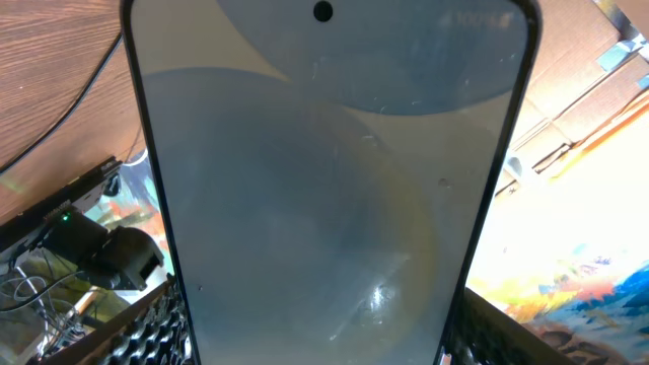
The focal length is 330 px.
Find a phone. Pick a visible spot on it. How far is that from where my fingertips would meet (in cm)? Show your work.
Where the fingertips would meet: pixel (322, 299), depth ~ 9.5 cm
Phone: pixel (330, 106), depth ~ 6.6 cm
Forward = object depth - fingertip depth = 6.6 - 9.5 = -2.9 cm
Right of the fingertips ~ 0.2 cm
Down from the fingertips ~ -4.9 cm
Distance = sqrt(forward**2 + right**2 + down**2) = sqrt((-2.9)**2 + 0.2**2 + (-4.9)**2) = 5.7 cm
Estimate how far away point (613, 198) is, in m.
0.917
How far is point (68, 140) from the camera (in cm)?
41.6
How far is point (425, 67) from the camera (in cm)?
6.2
